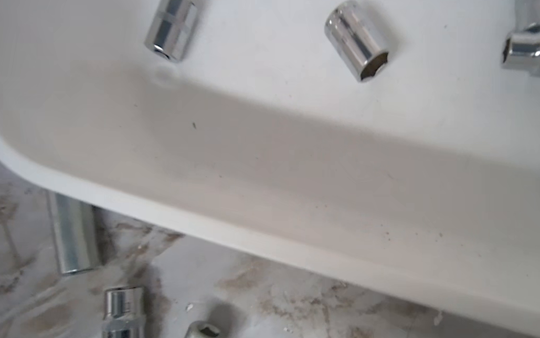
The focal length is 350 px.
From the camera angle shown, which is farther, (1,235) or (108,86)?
(1,235)

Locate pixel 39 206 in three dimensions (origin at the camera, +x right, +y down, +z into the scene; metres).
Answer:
(-0.114, 0.019, 0.202)

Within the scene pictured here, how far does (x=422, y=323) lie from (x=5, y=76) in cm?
17.0

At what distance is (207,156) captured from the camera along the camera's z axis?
171 millimetres

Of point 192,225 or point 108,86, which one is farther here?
point 108,86

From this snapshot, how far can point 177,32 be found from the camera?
0.179 m

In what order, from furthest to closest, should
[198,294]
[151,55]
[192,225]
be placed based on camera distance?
[151,55]
[198,294]
[192,225]

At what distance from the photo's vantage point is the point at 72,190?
111mm

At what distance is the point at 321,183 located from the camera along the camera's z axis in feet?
0.495

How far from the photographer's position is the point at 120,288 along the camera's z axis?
0.169m

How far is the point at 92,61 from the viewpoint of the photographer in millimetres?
171

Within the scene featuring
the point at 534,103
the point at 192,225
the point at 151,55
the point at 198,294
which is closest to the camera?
the point at 192,225

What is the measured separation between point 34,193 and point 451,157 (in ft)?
0.671

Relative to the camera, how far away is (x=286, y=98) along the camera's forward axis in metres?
0.164

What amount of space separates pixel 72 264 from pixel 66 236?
12 millimetres

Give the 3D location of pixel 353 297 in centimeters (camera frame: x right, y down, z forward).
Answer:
(3.6, 5.1, 14.3)

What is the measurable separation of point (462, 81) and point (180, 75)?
12.9cm

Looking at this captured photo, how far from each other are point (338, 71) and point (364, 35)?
0.019 m

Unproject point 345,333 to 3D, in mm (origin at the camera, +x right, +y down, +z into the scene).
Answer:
(32, 65, 141)

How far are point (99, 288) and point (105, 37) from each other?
0.355 feet

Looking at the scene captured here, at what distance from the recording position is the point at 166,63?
188 millimetres

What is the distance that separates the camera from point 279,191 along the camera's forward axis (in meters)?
0.156

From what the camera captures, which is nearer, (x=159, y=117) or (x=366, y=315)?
(x=366, y=315)
